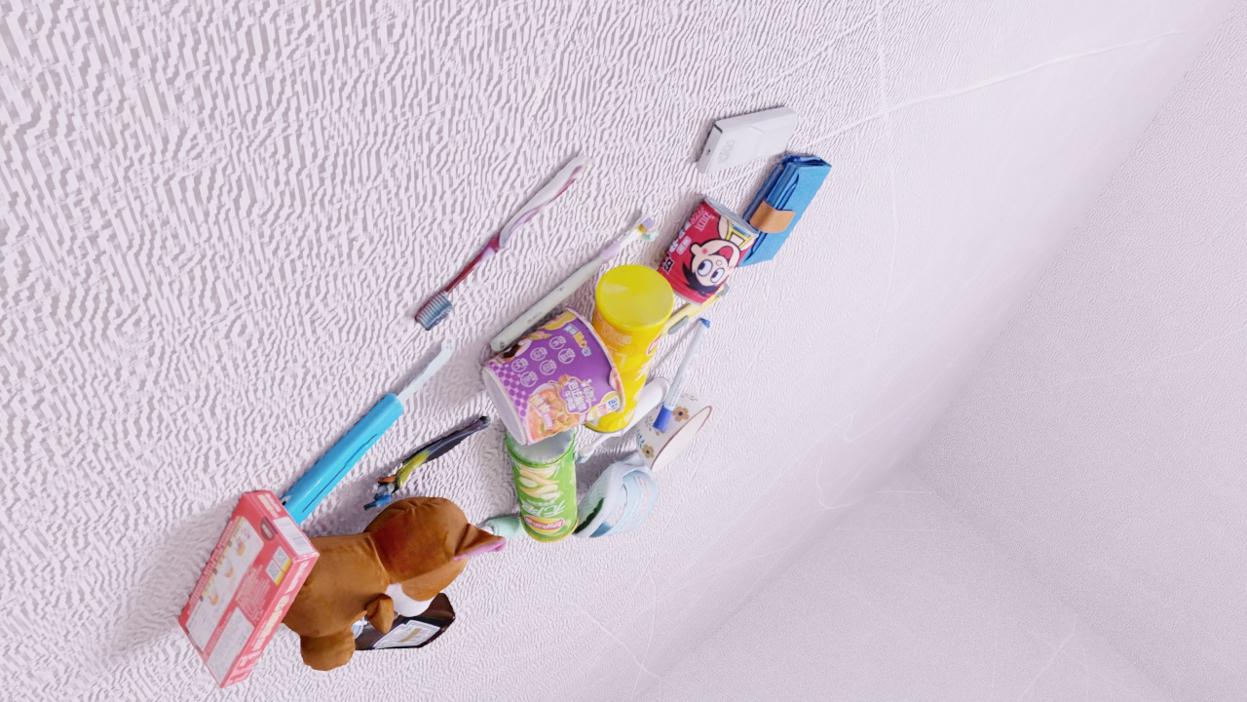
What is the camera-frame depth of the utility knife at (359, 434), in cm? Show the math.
Opposite edges: (452, 348), (288, 512)
Actual size across the line of sight ≈ 19.2 cm
Apparent size = √((452 − 288)² + (512 − 348)²) = 232 px
Focal length ≈ 890 px
Distance from the camera = focal length × actual size ÷ apparent size = 890 × 19.2 ÷ 232 = 73.7 cm
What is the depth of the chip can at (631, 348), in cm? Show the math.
Opposite edges: (636, 265), (620, 430)
Actual size across the line of sight ≈ 16.4 cm
Apparent size = √((636 − 620)² + (430 − 265)²) = 166 px
Distance from the camera = focal length × actual size ÷ apparent size = 890 × 16.4 ÷ 166 = 87.9 cm
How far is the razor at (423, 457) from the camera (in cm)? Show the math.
Opposite edges: (364, 508), (485, 416)
Actual size across the line of sight ≈ 14.2 cm
Apparent size = √((485 − 364)² + (508 − 416)²) = 152 px
Distance from the camera = focal length × actual size ÷ apparent size = 890 × 14.2 ÷ 152 = 83.1 cm
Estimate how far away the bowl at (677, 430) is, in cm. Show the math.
Opposite edges: (701, 401), (645, 465)
Actual size across the line of sight ≈ 10.9 cm
Apparent size = √((701 − 645)² + (465 − 401)²) = 85 px
Distance from the camera = focal length × actual size ÷ apparent size = 890 × 10.9 ÷ 85 = 114.1 cm
